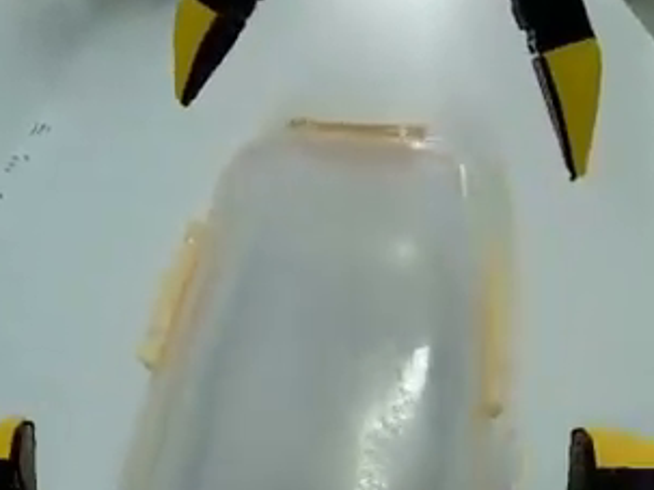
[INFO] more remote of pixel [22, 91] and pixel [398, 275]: Pixel [22, 91]
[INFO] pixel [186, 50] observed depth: 16.6 cm
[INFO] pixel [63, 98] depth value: 37.0 cm
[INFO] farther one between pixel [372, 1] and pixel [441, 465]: Pixel [372, 1]
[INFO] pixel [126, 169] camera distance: 30.1 cm
